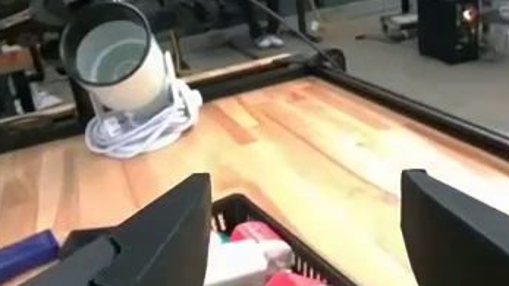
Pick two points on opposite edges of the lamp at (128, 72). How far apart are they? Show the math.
True span ≈ 19.4 cm
Opposite edges: (107, 3), (153, 150)
Apparent span = √((153 - 107)² + (150 - 3)²) = 154 px
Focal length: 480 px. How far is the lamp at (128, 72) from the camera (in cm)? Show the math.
Depth = focal length × true span / apparent span = 480 × 19.4 / 154 = 60.5 cm
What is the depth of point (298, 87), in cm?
79.6
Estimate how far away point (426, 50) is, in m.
3.455
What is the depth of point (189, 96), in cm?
65.9
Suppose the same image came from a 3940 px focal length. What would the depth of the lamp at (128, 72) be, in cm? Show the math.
Depth = focal length × true span / apparent span = 3940 × 19.4 / 154 = 496.3 cm
